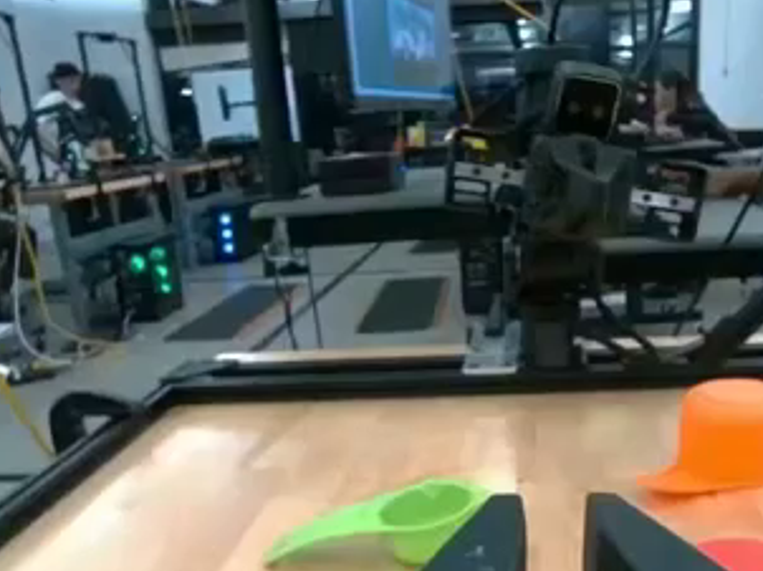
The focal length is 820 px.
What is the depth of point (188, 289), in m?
6.026
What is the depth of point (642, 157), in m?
0.577
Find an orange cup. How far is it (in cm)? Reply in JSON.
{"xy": [736, 435], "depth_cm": 54.9}
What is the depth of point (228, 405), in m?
0.790
